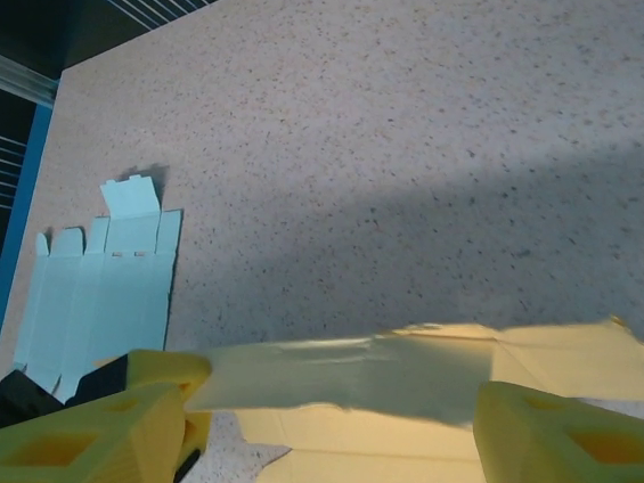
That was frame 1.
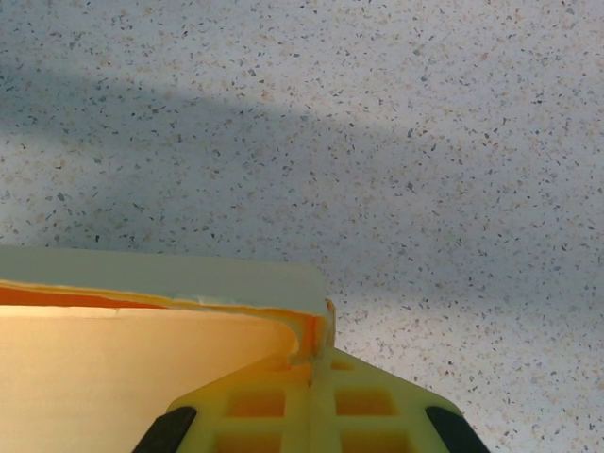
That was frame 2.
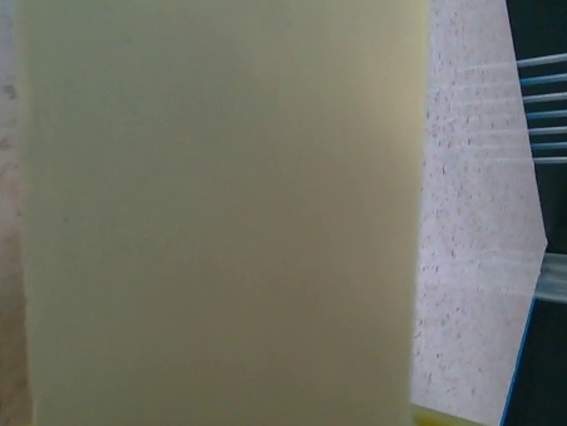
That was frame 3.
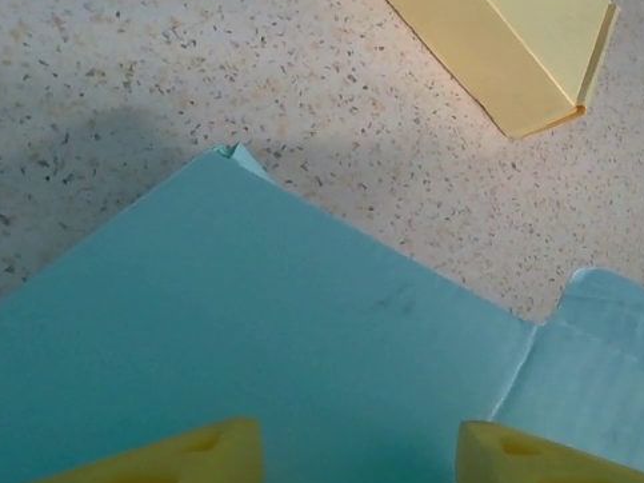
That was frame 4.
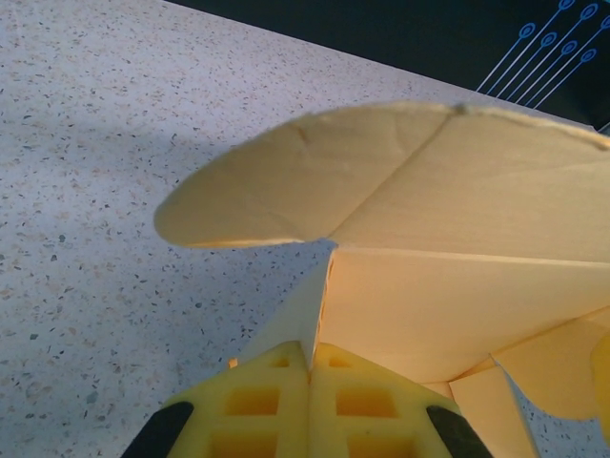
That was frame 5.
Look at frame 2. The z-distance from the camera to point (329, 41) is 220 mm.
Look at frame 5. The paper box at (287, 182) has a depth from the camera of 59 mm.
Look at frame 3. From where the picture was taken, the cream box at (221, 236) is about 51 mm away.
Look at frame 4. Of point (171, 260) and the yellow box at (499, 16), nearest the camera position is point (171, 260).
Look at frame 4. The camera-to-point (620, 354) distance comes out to 111 mm.
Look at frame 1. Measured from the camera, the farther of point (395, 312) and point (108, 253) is point (108, 253).
